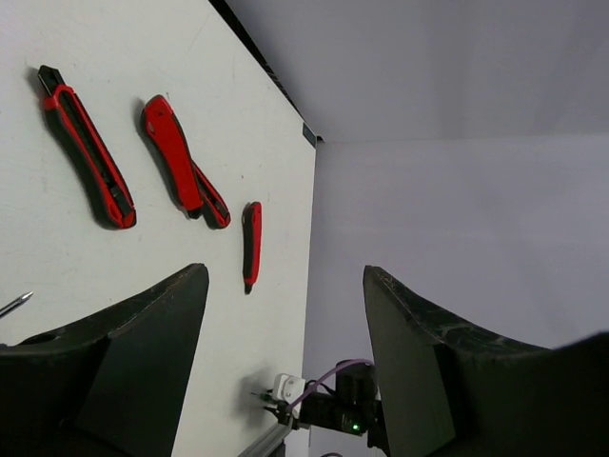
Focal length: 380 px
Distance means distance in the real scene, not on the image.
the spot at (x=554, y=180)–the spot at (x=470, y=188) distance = 18.3 centimetres
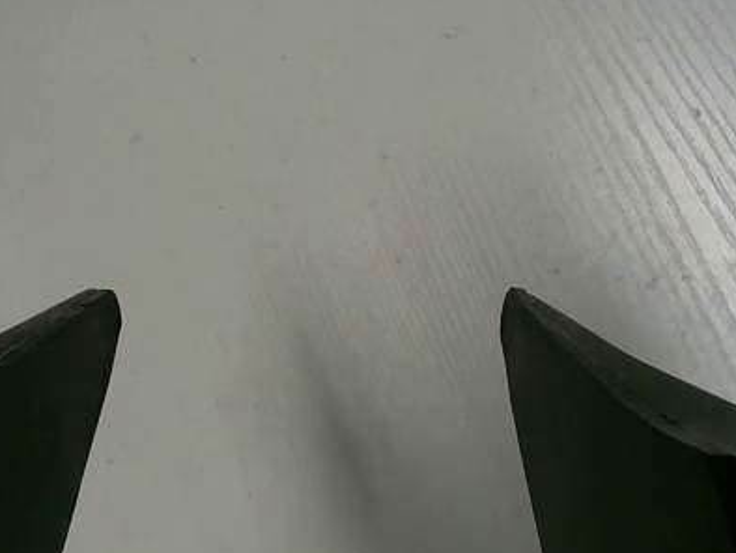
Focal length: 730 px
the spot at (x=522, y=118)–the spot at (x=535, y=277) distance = 5.7 centimetres
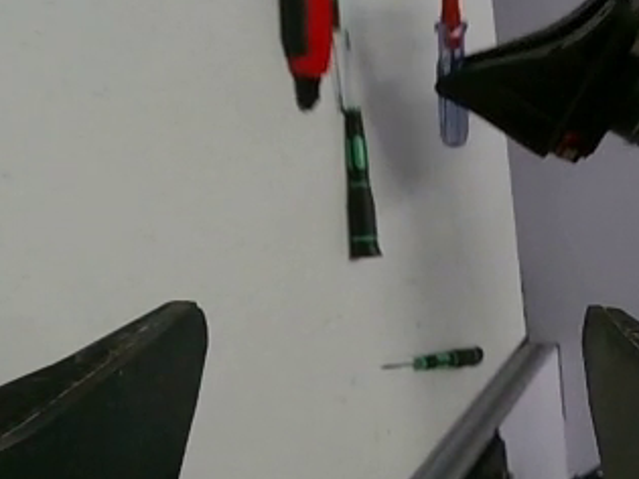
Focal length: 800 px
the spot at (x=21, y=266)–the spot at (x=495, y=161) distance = 51.5 centimetres
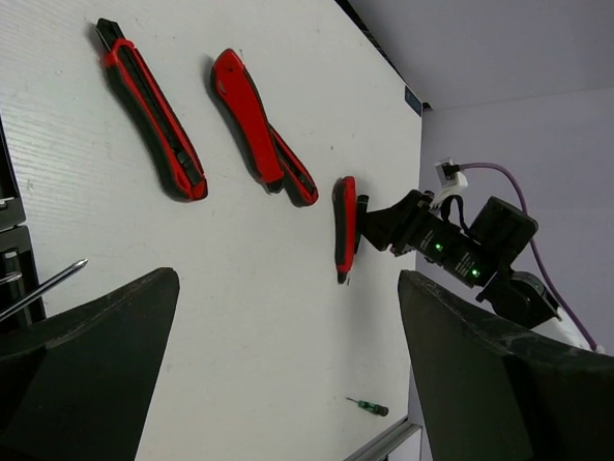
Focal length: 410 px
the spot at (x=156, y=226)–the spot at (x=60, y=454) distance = 29.0 centimetres
